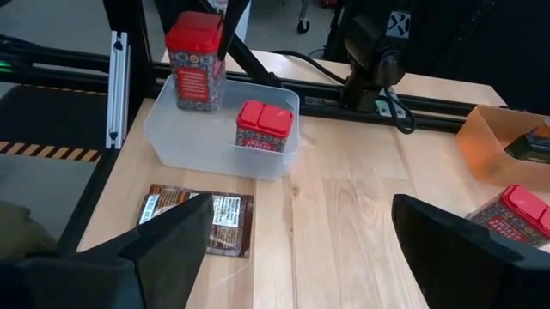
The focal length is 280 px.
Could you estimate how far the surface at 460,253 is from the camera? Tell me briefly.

I'd say 7.2cm.

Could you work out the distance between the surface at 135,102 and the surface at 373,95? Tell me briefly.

It comes to 37.1cm.

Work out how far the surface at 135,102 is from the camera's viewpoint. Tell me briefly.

I'd say 41.4cm.

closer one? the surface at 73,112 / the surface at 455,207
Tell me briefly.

The surface at 455,207 is closer to the camera.

